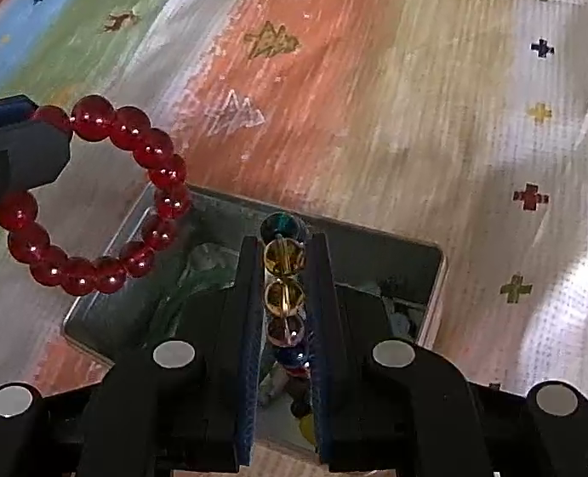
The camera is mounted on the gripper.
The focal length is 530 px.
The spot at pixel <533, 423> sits 68 millimetres from the camera.
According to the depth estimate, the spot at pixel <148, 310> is 256 millimetres from the camera.
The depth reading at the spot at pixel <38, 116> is 130 millimetres.
